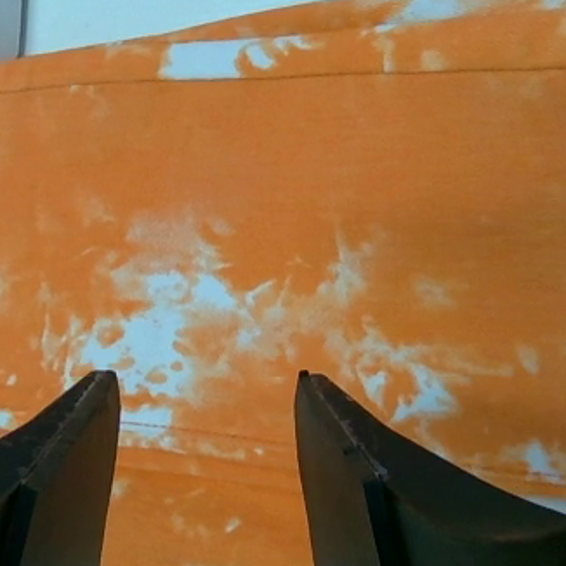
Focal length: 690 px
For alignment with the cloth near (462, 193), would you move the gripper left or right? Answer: right
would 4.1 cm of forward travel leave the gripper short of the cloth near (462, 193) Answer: yep
